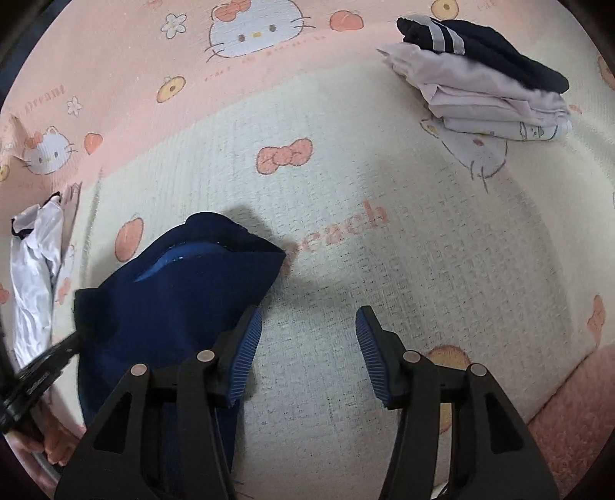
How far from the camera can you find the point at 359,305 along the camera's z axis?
13.9 cm

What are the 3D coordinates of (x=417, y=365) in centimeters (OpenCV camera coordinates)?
(3.9, 3.9, 6.9)

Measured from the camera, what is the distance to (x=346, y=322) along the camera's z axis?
13.8 centimetres

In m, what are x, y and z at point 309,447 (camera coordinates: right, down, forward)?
(0.003, 0.123, 0.114)

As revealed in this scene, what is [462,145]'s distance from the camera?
15.7cm

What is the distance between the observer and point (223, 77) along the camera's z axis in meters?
0.276

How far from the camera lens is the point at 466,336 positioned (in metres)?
0.116

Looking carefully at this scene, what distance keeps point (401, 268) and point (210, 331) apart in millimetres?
126

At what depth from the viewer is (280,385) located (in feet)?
0.434

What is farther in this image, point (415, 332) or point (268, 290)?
point (268, 290)

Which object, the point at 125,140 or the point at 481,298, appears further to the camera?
the point at 125,140

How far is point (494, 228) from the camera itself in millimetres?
132

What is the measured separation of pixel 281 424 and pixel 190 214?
7.22 inches

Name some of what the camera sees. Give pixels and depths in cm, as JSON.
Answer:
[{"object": "blanket", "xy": [423, 250], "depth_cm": 14.1}]

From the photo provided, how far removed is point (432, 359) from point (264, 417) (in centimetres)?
11.3

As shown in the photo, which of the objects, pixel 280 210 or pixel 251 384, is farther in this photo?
pixel 280 210

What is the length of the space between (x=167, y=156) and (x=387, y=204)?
254 mm

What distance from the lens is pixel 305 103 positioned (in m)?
0.212
